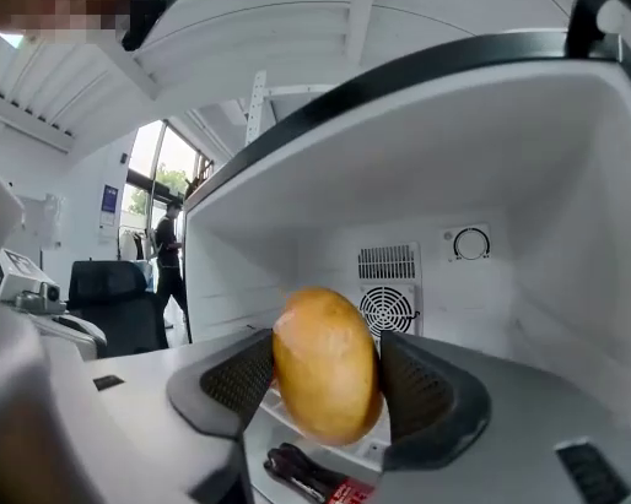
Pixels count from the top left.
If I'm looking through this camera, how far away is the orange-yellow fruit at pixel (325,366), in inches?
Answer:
3.2
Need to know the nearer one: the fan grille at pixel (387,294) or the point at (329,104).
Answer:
point at (329,104)
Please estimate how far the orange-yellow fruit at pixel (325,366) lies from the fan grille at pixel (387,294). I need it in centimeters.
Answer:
20.0
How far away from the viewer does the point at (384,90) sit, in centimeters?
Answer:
5.9
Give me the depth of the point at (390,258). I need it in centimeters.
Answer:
25.8
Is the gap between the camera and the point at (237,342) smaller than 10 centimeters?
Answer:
yes
